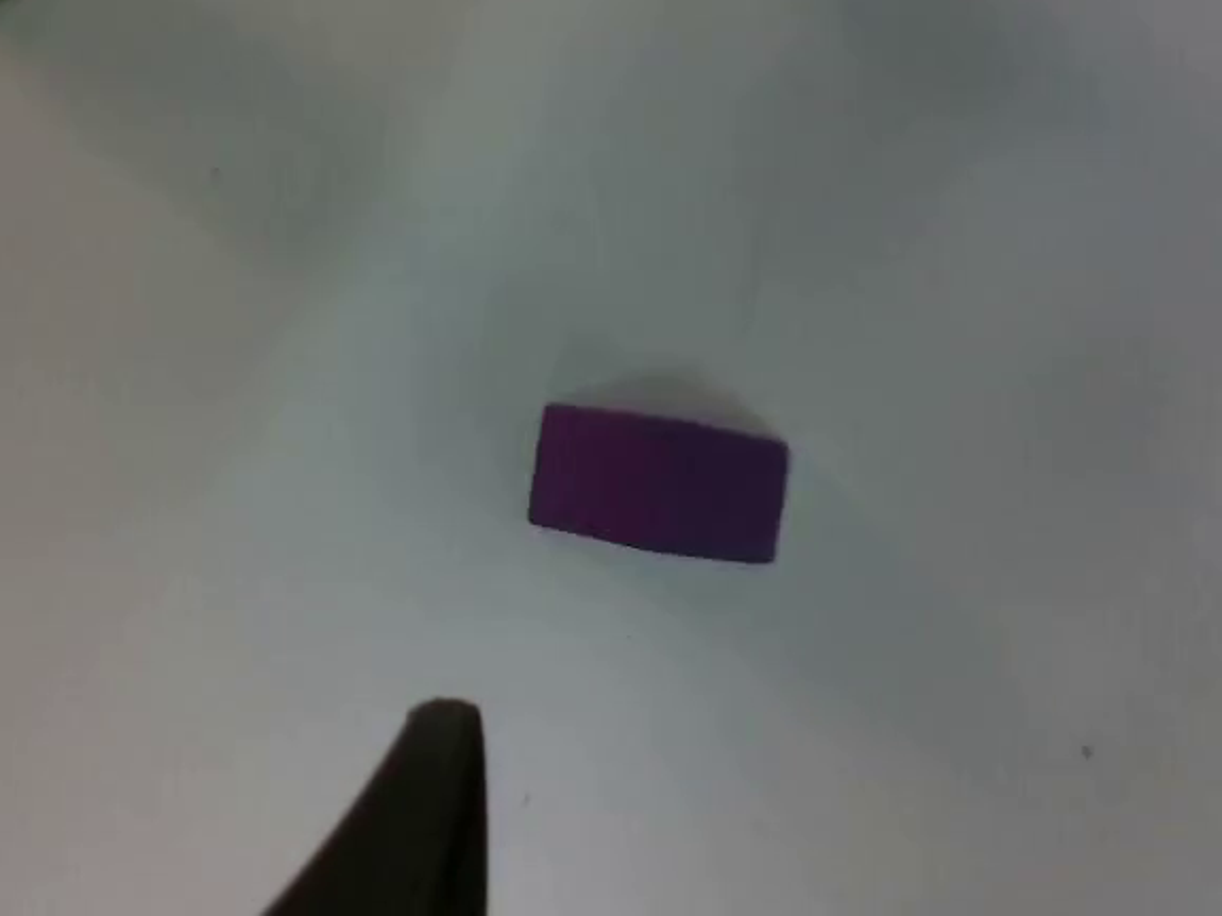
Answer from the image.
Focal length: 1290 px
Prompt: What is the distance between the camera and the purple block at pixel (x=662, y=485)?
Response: 275mm from the camera.

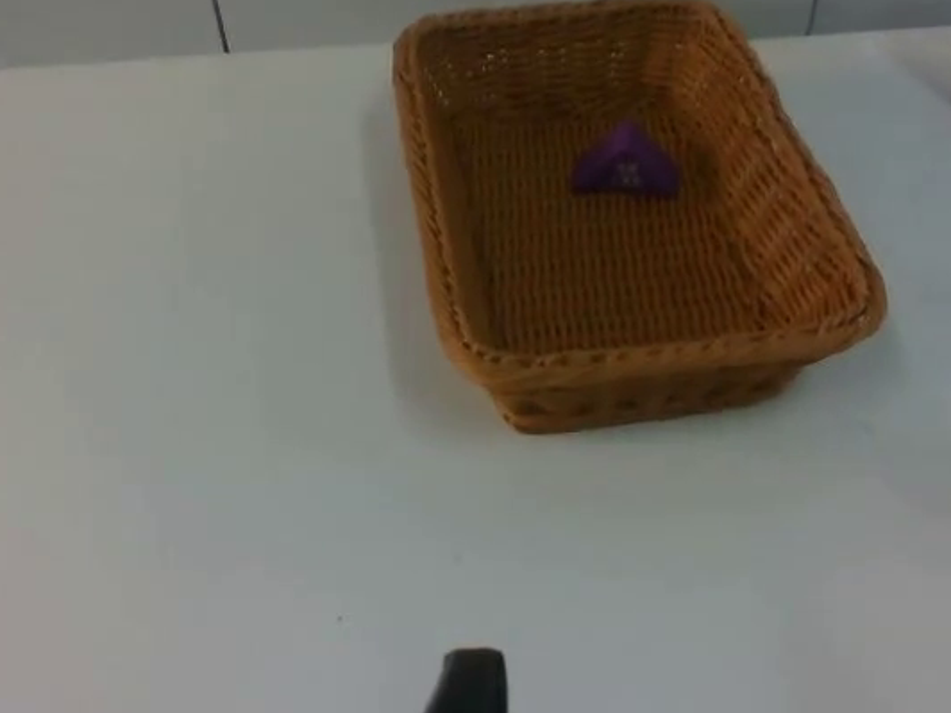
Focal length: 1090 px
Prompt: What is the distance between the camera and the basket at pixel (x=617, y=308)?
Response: 579mm from the camera.

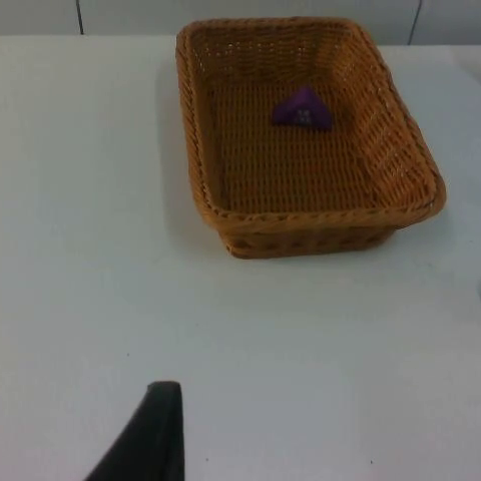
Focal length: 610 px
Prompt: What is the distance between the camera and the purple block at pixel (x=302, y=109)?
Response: 624mm from the camera.

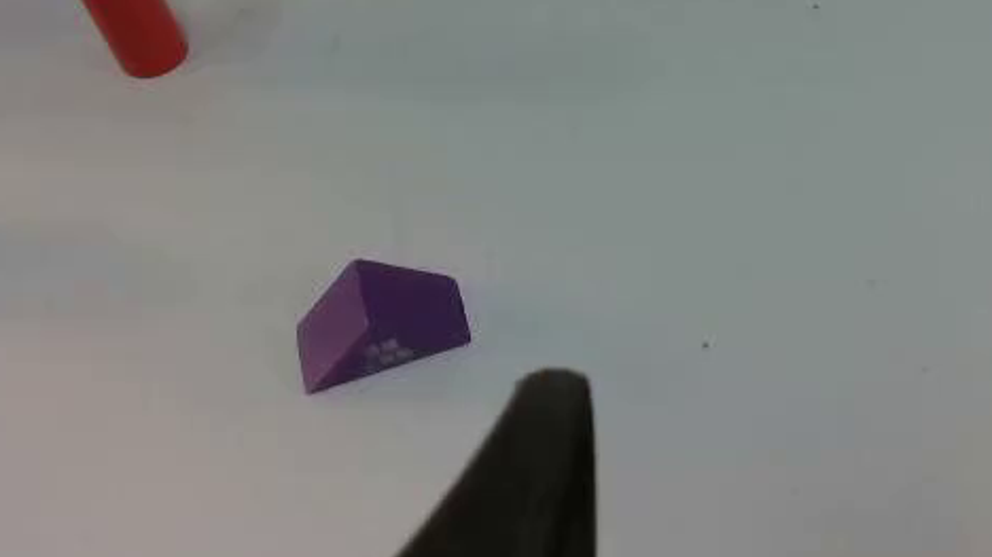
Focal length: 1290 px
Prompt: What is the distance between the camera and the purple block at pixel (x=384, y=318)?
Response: 431mm from the camera.

